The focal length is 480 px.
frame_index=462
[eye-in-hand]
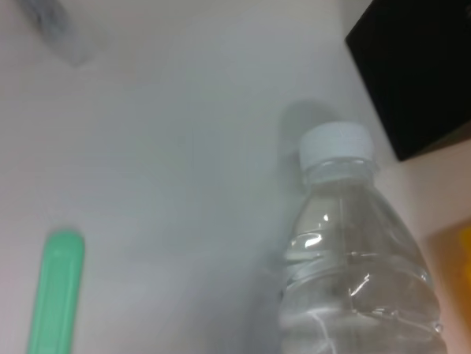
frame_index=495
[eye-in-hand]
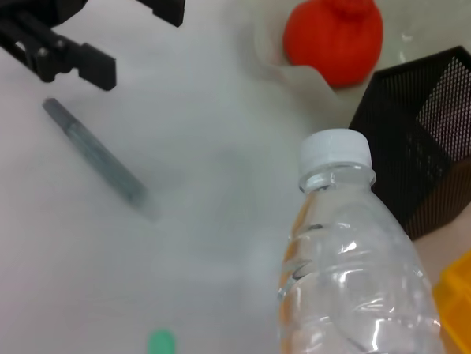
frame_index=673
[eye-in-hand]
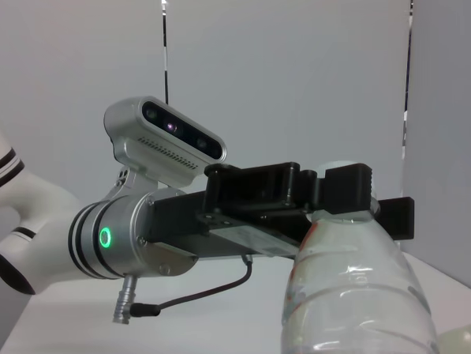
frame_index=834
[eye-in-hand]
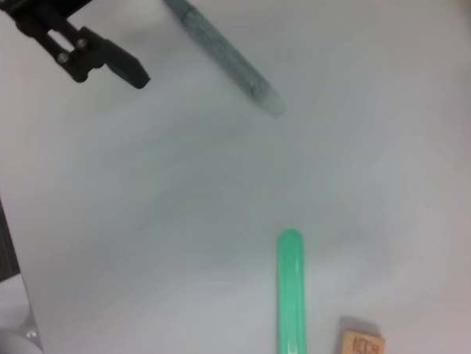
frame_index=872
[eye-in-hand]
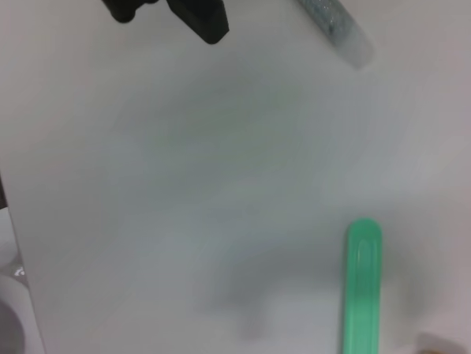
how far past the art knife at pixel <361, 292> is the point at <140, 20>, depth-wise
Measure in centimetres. Depth difference is 3.5 cm.
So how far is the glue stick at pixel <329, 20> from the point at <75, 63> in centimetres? Close to 13.4 cm.
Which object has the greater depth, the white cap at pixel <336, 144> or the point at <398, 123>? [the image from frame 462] The point at <398, 123>.
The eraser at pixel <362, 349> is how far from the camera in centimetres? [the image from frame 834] Somewhere near 26.1 cm.
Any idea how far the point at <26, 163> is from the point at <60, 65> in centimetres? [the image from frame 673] Close to 15.4 cm.
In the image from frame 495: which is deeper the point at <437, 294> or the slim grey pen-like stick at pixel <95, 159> The slim grey pen-like stick at pixel <95, 159> is the more distant one.
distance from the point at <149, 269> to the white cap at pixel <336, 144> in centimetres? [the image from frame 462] I'd say 9.4 cm.
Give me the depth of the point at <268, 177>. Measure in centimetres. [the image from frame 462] 22.2 cm or so.
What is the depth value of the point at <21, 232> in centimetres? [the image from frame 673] Looks like 37.1 cm.
